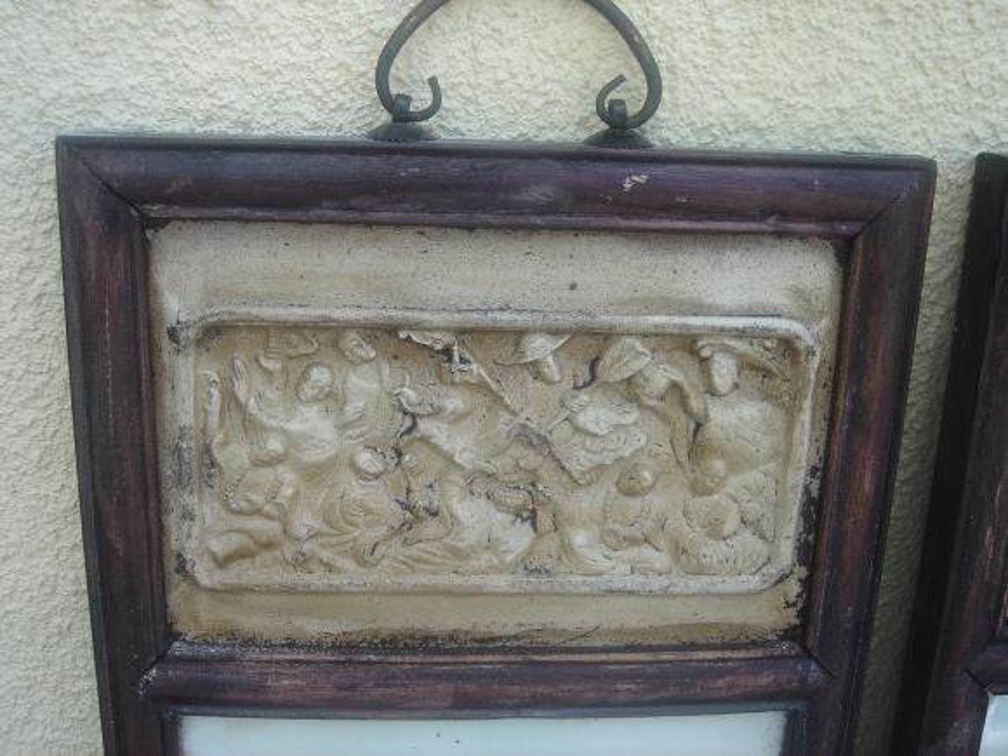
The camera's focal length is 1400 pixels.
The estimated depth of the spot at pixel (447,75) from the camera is 0.472 meters.
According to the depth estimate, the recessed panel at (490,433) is 0.476 meters from the camera.
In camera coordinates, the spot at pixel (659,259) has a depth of 0.463 meters.
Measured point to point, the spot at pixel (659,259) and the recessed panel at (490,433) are 0.082 meters apart.
